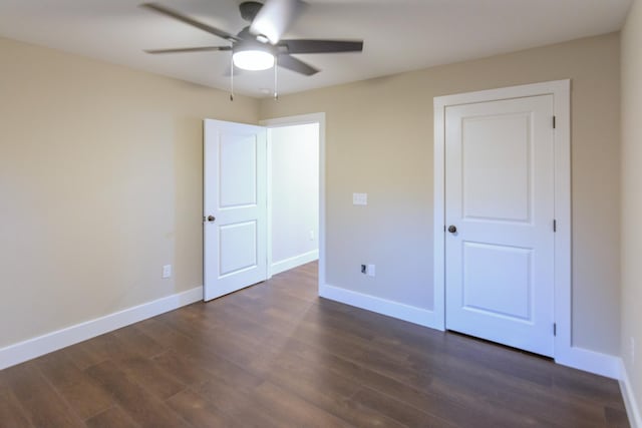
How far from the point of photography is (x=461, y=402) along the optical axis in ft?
6.85

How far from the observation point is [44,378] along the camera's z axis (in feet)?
7.68

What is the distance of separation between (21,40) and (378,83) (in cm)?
284

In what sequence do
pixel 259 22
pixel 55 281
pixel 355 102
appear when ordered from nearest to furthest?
pixel 259 22 → pixel 55 281 → pixel 355 102

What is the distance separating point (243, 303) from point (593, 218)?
125 inches

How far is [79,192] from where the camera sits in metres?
2.82

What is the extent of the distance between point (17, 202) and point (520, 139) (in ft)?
12.4

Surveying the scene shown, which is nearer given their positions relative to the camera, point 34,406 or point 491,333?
point 34,406

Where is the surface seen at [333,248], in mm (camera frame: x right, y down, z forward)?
(139, 379, 3803)

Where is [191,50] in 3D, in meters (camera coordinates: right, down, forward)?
(-0.77, -0.96, 2.02)

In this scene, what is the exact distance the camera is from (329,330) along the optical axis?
307cm

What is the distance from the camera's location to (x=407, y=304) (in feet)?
10.8

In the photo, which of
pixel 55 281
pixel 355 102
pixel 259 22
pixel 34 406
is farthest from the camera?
pixel 355 102

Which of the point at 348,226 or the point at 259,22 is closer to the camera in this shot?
the point at 259,22

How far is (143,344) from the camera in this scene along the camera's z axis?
281cm

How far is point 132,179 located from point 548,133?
3.48 metres

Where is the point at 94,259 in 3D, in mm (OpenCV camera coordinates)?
(-1952, 390, 2953)

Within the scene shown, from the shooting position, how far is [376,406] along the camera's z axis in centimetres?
205

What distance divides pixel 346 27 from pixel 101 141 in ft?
7.40

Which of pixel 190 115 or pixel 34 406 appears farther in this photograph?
pixel 190 115

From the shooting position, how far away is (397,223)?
10.8ft

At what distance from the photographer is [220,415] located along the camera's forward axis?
1976mm

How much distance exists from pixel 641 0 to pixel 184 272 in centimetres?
400
